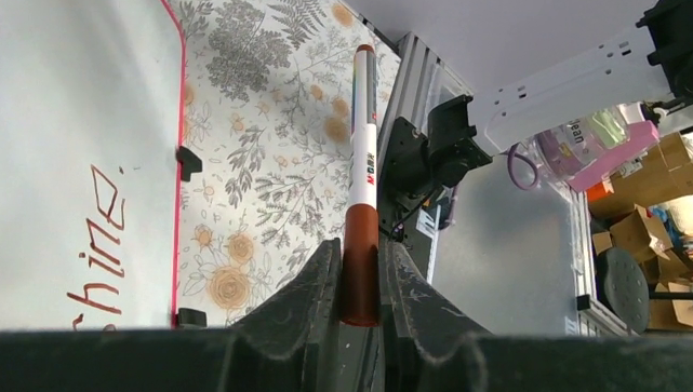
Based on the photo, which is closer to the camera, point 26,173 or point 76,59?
point 26,173

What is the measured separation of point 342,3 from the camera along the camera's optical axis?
75.6 centimetres

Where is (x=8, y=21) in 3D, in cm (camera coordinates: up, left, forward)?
(8.7, 16.8, 23.7)

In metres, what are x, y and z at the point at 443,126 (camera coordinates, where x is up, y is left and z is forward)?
(0.083, -0.117, 0.550)

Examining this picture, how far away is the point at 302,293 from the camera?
0.316 feet

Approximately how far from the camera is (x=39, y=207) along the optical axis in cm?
24.2

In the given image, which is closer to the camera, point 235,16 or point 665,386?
point 665,386

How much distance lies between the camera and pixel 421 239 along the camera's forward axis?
634mm

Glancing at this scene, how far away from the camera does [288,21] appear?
2.068ft

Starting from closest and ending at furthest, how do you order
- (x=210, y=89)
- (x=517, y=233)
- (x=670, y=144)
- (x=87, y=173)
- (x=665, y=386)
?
(x=665, y=386) → (x=87, y=173) → (x=210, y=89) → (x=517, y=233) → (x=670, y=144)

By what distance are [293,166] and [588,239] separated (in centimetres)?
74.9

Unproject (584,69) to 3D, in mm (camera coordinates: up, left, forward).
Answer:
(127, -239, 452)

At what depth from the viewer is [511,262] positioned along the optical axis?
0.757 meters

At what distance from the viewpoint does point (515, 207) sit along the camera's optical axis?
829mm

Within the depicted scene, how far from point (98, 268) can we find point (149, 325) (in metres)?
0.071

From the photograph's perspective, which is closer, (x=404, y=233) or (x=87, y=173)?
(x=87, y=173)

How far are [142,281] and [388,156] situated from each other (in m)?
0.381

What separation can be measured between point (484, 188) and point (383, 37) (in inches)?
12.36

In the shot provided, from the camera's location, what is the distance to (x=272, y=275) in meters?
0.476

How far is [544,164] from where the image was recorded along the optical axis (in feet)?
3.090

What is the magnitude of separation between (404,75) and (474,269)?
1.085 feet

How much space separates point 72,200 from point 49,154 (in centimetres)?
2.9

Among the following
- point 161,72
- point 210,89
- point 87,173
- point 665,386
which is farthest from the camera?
point 210,89
